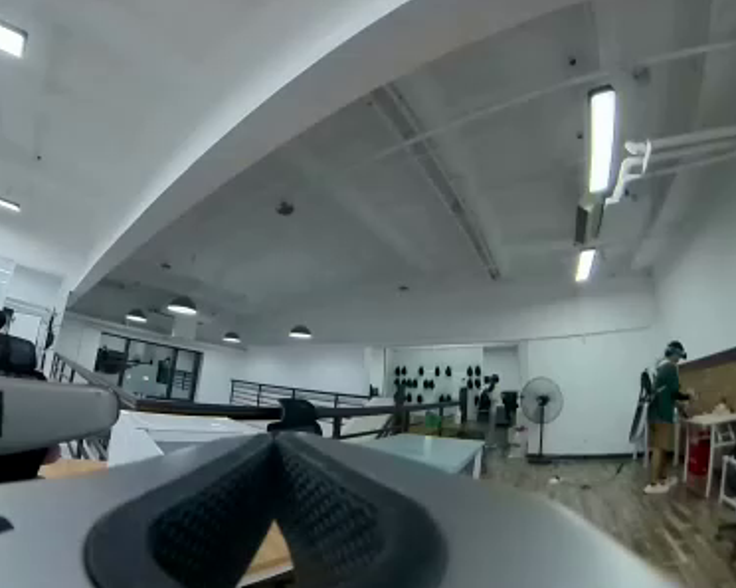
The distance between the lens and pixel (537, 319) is 4.5 meters.
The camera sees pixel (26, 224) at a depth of 2.3 meters.
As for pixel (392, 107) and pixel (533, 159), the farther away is pixel (533, 159).
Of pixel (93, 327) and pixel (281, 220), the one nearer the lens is pixel (281, 220).
